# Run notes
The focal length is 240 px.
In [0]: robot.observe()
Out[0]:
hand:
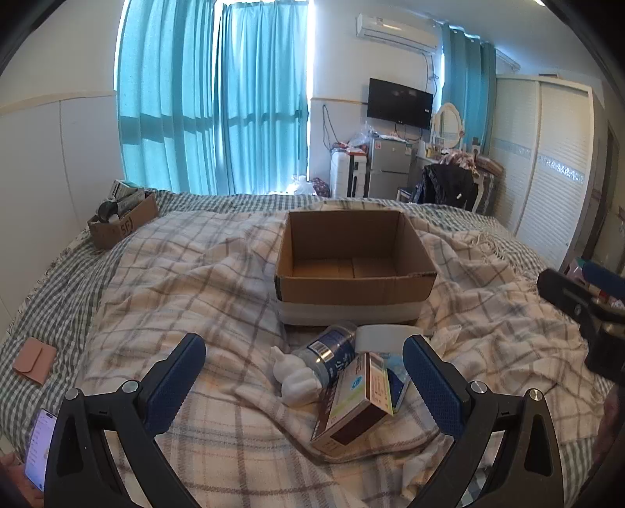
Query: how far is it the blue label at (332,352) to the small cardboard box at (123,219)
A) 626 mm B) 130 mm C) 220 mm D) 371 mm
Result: A)
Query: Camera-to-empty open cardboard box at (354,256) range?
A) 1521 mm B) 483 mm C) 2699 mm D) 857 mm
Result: B)
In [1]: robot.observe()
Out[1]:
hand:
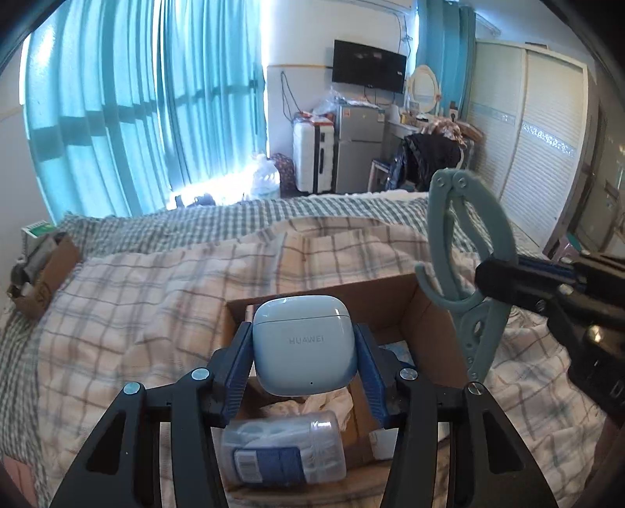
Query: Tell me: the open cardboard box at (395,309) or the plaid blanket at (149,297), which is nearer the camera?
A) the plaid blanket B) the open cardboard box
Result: B)
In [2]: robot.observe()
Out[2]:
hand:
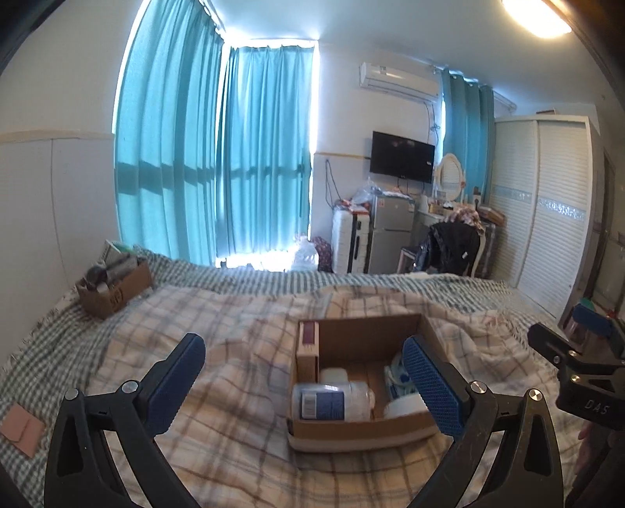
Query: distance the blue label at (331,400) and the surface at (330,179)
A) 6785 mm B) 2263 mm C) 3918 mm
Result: B)
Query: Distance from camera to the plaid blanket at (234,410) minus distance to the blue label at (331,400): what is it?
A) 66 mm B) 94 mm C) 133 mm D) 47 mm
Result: D)
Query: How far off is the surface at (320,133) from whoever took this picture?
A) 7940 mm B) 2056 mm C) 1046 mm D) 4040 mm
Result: B)
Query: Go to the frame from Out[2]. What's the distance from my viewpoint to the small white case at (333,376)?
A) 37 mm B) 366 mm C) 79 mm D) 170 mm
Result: B)
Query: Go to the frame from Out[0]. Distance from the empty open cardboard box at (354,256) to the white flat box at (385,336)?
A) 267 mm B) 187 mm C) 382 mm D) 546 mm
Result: A)
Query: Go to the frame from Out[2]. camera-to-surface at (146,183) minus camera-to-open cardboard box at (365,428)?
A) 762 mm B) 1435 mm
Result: A)
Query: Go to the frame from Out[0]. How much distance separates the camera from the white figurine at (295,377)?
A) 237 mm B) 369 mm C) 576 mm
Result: A)
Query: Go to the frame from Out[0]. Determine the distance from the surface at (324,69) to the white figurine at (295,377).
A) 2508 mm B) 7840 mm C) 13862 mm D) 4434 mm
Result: A)
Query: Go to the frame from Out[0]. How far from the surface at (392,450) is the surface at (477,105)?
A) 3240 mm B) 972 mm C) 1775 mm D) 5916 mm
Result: A)
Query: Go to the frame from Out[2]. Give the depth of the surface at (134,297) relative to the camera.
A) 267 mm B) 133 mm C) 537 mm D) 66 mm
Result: C)
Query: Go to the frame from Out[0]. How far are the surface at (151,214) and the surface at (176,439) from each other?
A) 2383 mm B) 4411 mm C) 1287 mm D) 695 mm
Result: D)
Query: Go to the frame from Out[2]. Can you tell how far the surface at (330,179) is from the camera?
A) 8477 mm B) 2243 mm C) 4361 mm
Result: B)
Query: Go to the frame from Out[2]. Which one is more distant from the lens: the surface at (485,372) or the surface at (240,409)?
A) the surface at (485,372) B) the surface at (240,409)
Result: A)
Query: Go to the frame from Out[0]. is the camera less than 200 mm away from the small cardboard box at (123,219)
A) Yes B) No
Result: B)
